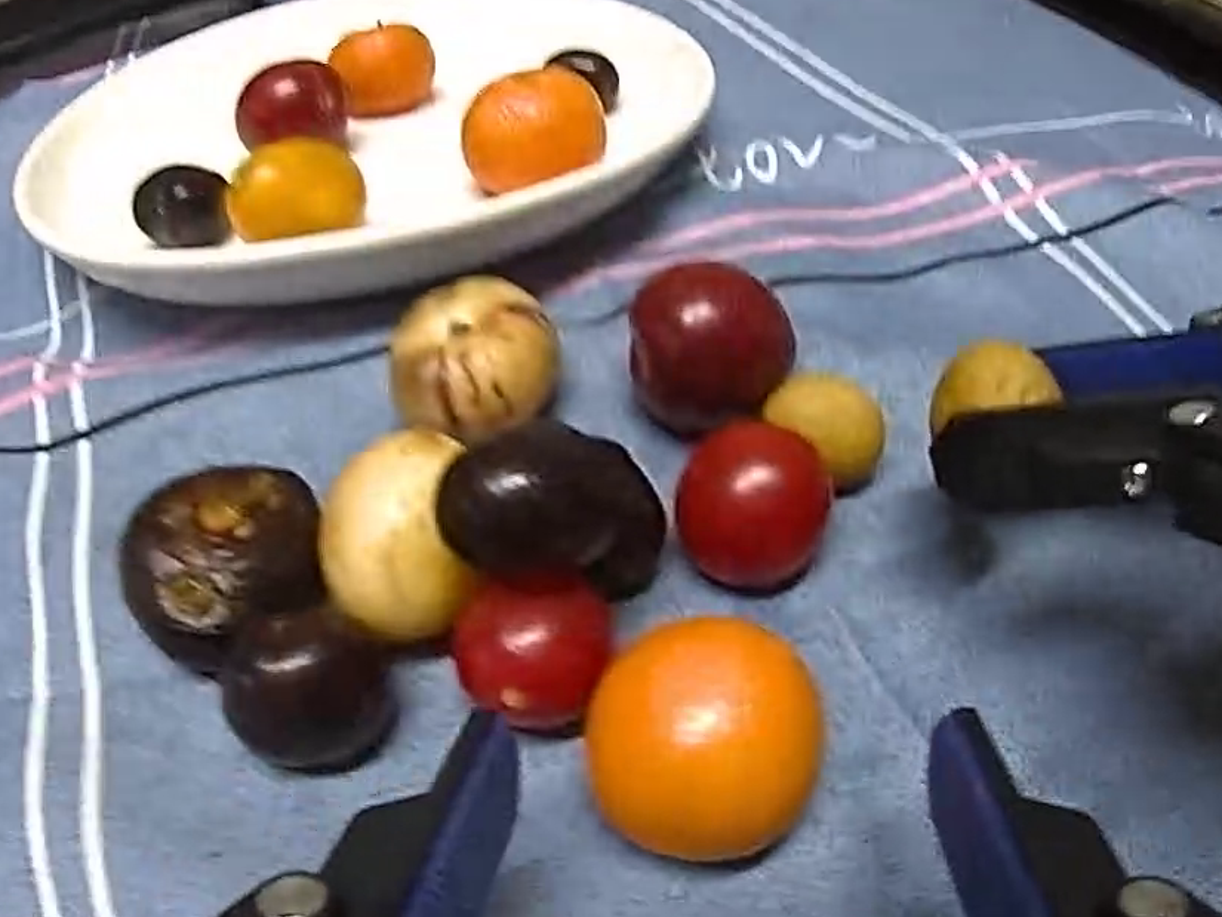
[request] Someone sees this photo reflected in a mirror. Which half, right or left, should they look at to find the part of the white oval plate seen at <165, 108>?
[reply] Right
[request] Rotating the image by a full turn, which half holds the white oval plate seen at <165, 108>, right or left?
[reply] Left
